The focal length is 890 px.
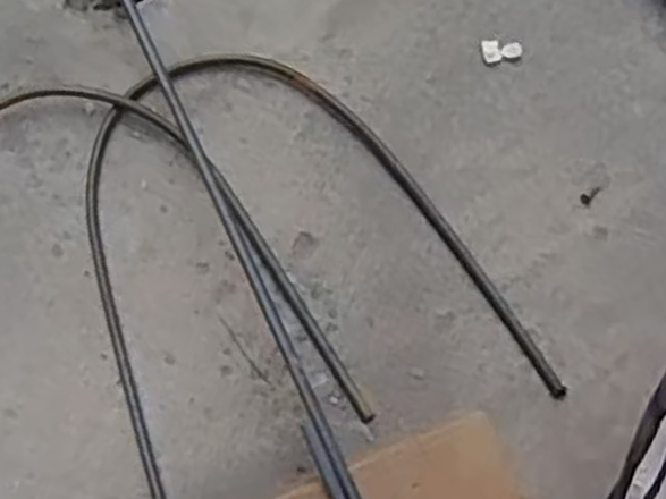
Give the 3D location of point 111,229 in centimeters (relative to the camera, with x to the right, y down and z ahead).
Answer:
(-12.8, -1.1, 50.7)

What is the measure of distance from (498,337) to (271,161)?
0.166 meters

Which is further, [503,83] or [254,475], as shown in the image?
[503,83]

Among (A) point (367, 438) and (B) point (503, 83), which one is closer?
(A) point (367, 438)

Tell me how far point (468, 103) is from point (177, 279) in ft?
0.686

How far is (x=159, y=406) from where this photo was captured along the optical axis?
0.490 metres

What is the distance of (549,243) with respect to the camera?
0.542 m

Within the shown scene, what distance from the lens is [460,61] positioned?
22.28 inches

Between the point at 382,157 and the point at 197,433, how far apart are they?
19.5cm

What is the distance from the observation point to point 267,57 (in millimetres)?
541

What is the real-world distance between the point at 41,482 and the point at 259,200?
20.0 centimetres

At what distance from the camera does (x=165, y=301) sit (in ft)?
1.650

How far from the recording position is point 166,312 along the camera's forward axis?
0.502 metres

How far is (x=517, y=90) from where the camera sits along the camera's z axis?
0.565 meters

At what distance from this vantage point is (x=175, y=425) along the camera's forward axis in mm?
490

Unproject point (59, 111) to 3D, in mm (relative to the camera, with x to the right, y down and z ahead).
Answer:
(-163, -82, 519)

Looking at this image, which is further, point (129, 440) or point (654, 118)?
point (654, 118)

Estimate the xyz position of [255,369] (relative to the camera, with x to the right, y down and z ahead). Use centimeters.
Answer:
(-4.4, 6.8, 50.4)

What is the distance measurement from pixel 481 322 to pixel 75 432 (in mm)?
237

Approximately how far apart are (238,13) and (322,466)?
0.928ft

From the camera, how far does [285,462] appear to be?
49.7 centimetres
